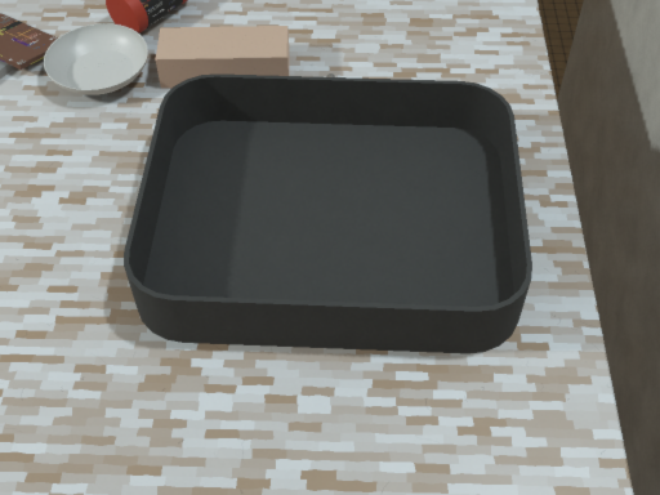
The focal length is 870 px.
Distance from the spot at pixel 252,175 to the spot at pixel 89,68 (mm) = 258
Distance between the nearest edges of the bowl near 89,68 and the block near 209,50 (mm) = 13
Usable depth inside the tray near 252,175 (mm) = 62
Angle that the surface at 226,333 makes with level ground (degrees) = 90
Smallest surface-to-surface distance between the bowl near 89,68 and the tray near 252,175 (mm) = 82
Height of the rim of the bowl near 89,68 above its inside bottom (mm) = 23
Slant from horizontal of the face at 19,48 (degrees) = 12
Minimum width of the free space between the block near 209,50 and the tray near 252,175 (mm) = 55
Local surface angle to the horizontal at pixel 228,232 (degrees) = 0
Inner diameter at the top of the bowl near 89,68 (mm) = 115
